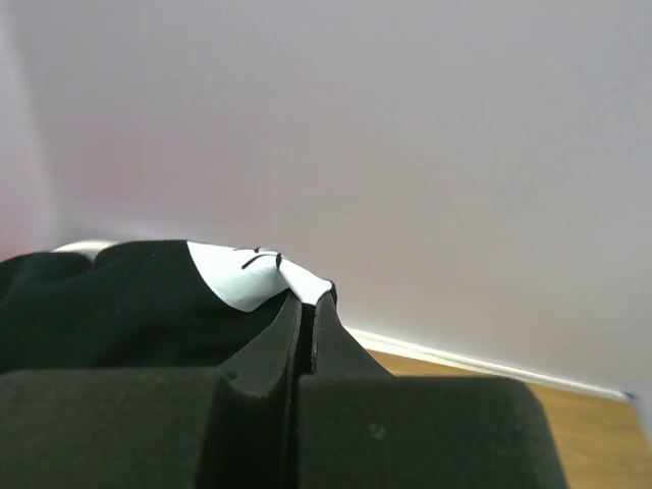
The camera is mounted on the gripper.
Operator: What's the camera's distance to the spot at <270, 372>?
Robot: 7.6 cm, roughly.
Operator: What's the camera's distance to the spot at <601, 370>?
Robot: 82.6 cm, roughly.
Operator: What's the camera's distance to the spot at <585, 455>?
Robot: 73.8 cm, roughly.
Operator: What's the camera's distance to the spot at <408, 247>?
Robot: 57.2 cm, roughly.
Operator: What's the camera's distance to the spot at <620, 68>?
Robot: 37.5 cm, roughly.
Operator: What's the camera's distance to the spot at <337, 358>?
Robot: 8.5 cm, roughly.
